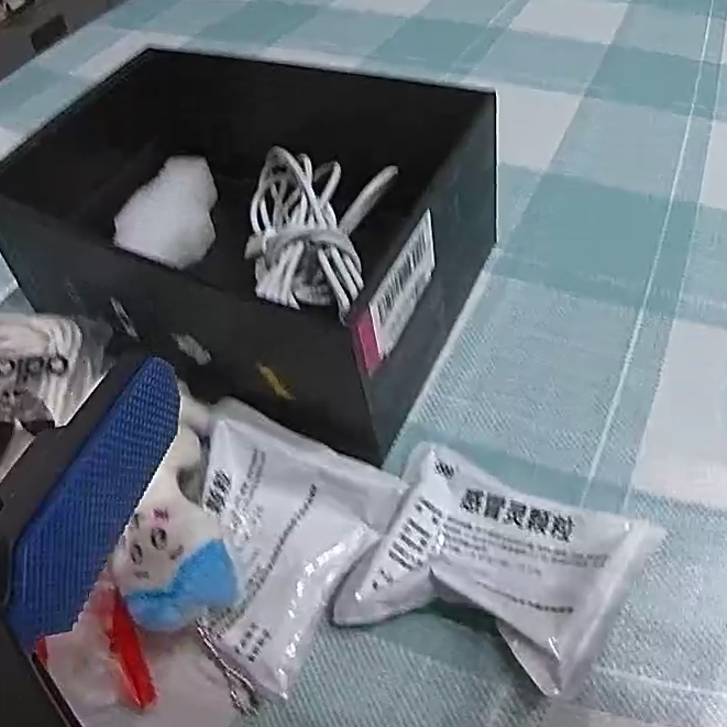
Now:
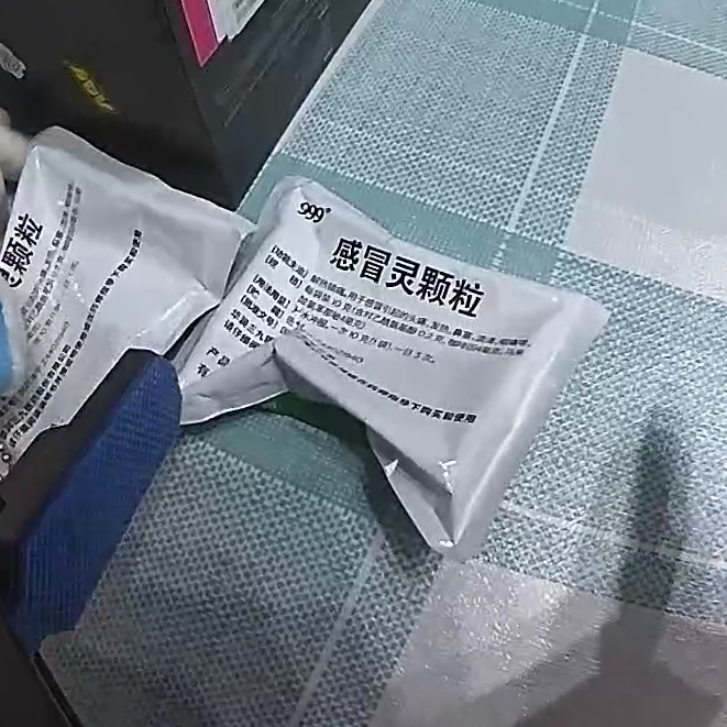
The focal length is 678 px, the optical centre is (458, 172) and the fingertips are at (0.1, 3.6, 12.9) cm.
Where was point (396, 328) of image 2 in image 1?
[512, 551]
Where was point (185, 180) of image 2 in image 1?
[348, 448]
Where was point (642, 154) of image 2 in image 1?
[689, 408]
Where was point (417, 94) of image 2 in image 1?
[514, 372]
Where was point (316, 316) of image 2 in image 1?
[452, 545]
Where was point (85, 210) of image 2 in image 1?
[269, 468]
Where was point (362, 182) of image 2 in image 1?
[478, 444]
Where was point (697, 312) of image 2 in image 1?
out of view
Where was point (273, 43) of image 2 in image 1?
[409, 344]
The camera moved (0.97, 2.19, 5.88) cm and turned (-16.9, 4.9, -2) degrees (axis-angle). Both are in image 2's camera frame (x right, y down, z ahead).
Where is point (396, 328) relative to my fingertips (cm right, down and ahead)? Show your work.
Same point in image 1: (512, 551)
Lens distortion: too large to triangulate
Estimated depth ≈ 14.0 cm
Right of the camera = (x − centre x) × depth ÷ focal length = (396 − 458) × 14.0 ÷ 678 = -1.3 cm
Down from the camera = (y − centre y) × depth ÷ focal length = (328 − 172) × 14.0 ÷ 678 = 3.2 cm
From the fingertips = (right, down, depth) − fingertips = (-1.3, 3.2, 14.0) − (0.1, 3.6, 12.9) = (-1.4, -0.4, 1.1) cm
Between the fingers? maybe
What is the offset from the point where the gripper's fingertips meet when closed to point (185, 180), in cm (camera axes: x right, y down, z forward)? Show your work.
Same point in image 1: (348, 448)
Lens distortion: large, but it has little effect on this depth
Corrected for the turn = (348, 448) rotated by (16.9, -4.9, 2) degrees = (291, 232)
Parallax in x = 291 − 185 = 106 px
Pixels from centre = 291 − 458 = -167 px
Depth = (focal length × move right − pixels from centre × move ahead) ÷ parallax = (678 × 0.97 − (-167) × 5.88) ÷ 106 = (657.66 − (-981.96)) ÷ 106 = 1639.62 ÷ 106 = 15.5 cm
Right of the camera ≈ -6.6 cm
Down from the camera ≈ 0.2 cm
From the fingertips = (right, down, depth) − fingertips = (-6.6, 0.2, 15.5) − (0.1, 3.6, 12.9) = (-6.7, -3.4, 2.6) cm
Between the fingers? no
